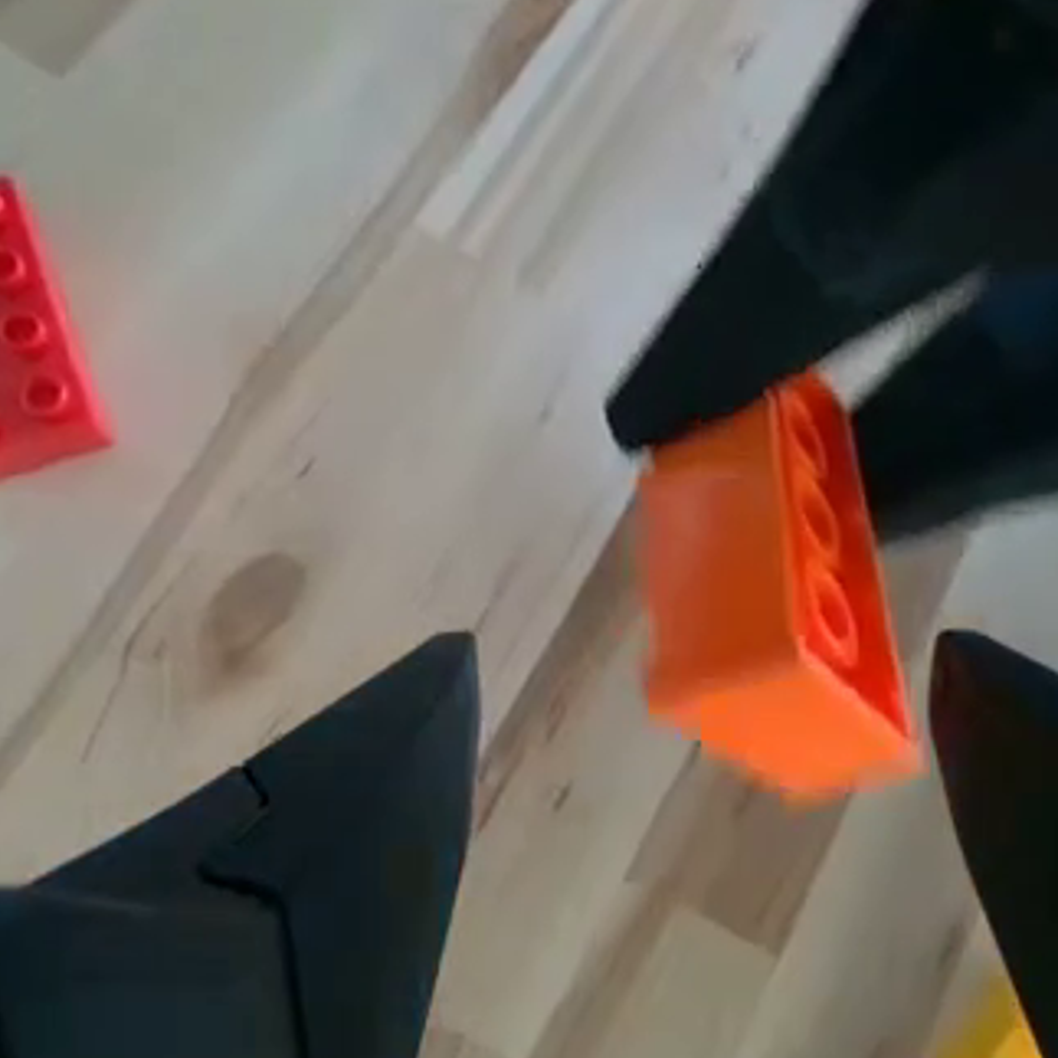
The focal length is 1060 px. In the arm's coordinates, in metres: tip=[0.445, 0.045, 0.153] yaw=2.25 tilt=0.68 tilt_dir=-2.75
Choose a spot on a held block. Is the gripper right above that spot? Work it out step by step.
Held block: at (777, 587)
Going straight down, the gripper lands at: (517, 751)
Gap right in the picture ≈ 0.017 m
Gap up in the picture ≈ 0.015 m
Picture right, in the arm's axes = (cos(yaw), sin(yaw)) = (cos(2.25), sin(2.25)) = (-0.628, 0.778)
Picture up, in the arm's axes = (-sin(yaw), cos(yaw)) = (-0.778, -0.628)
Move = gap right × picture right + gap up × picture up = 0.017 × (-0.628, 0.778) + 0.015 × (-0.778, -0.628) = (-0.022, 0.004) m
New position = tip + move = (0.445, 0.045) + (-0.022, 0.004) = (0.423, 0.049) m
Distance to move = √((-0.022)² + 0.004²) = 0.022 m
Lined up (within 0.02 m)? 0.022 ≥ 0.02, so no
